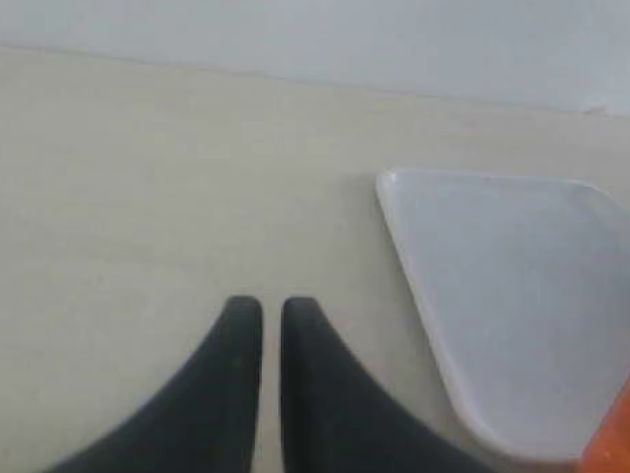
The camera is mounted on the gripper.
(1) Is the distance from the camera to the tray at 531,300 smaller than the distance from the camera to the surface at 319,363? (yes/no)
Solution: no
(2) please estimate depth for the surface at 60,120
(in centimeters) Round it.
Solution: about 52 cm
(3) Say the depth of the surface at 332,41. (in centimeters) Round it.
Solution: about 64 cm
